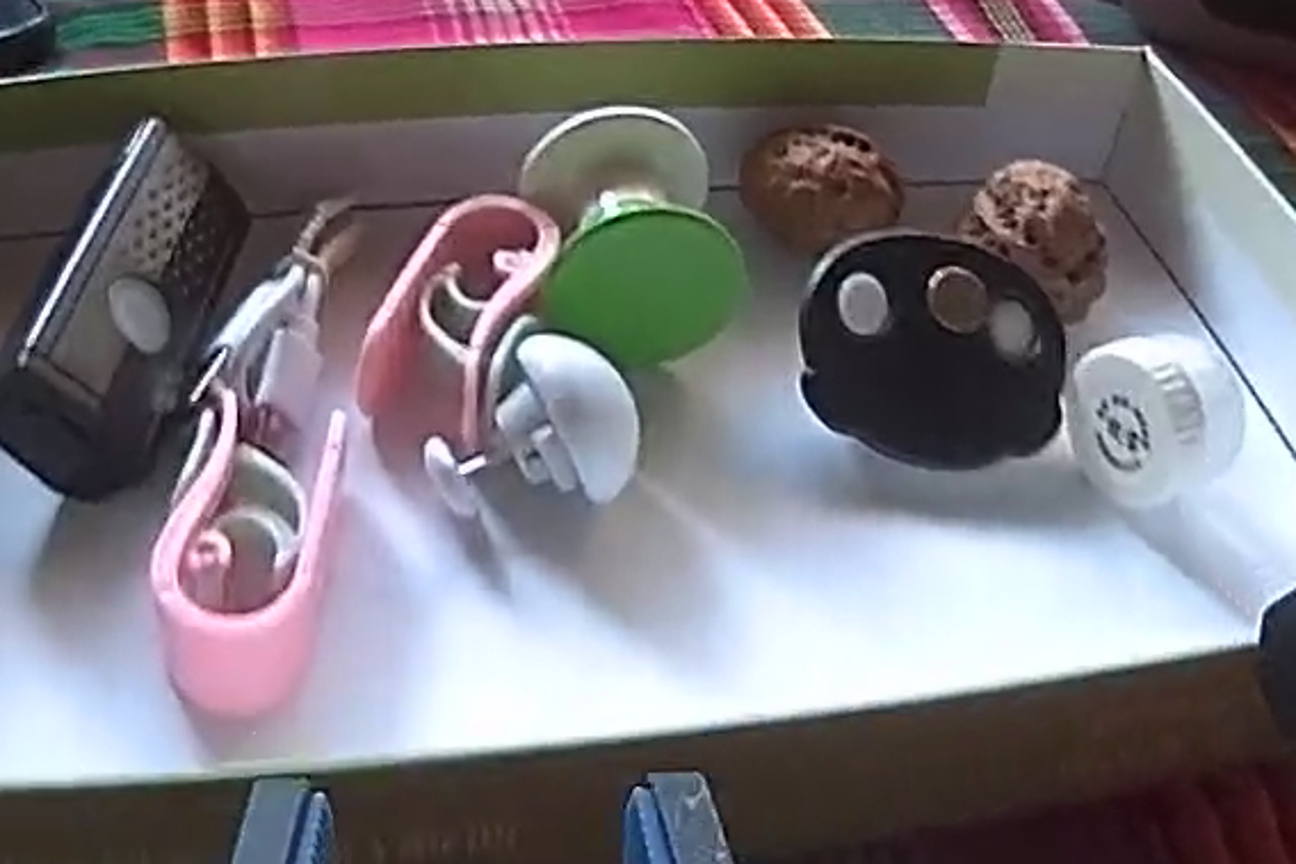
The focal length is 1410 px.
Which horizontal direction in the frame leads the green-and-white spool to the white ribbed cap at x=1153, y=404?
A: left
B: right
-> B
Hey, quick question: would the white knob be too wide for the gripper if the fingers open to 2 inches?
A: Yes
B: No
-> B
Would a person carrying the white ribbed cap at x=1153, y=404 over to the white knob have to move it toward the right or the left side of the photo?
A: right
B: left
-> B
